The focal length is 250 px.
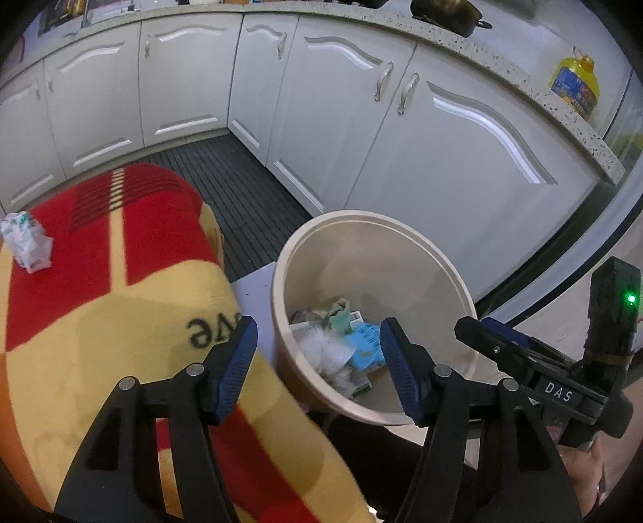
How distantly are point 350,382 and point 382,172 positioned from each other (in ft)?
1.564

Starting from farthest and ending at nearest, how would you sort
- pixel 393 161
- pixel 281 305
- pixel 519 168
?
pixel 393 161 > pixel 519 168 > pixel 281 305

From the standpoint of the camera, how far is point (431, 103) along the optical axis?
0.389 metres

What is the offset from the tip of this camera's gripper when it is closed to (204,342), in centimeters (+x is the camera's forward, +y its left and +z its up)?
(-1.2, 6.1, -0.8)

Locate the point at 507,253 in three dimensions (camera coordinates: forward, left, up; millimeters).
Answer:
(389, -380, 21)

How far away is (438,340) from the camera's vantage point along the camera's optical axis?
32.4cm

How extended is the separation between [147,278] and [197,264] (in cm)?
3.6

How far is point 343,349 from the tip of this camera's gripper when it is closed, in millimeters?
243

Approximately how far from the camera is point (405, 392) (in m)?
0.077

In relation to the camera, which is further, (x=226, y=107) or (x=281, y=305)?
(x=226, y=107)

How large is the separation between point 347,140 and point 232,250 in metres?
0.491

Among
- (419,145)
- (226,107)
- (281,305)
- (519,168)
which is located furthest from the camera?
(226,107)

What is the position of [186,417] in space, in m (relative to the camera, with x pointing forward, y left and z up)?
(0.053, 0.037, -0.044)

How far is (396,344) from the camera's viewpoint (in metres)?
0.094

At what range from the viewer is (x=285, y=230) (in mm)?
862

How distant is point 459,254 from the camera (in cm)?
48.7

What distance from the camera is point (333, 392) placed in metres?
0.179

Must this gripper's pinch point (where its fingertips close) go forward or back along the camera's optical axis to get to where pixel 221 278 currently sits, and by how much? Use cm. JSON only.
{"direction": "forward", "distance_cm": 2.7}

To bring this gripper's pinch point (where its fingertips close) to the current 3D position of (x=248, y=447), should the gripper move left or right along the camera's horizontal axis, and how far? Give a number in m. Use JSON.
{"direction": "left", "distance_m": 0.034}

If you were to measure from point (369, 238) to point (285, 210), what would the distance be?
0.623m

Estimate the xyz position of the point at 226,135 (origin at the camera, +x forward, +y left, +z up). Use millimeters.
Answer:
(1170, 501, 702)

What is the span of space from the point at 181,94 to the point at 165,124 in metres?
0.169

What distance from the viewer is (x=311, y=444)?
0.356 feet

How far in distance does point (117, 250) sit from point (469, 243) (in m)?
0.568

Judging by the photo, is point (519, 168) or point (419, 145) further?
point (419, 145)

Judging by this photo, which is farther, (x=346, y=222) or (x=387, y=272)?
(x=387, y=272)

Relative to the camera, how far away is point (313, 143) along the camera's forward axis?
2.344 ft
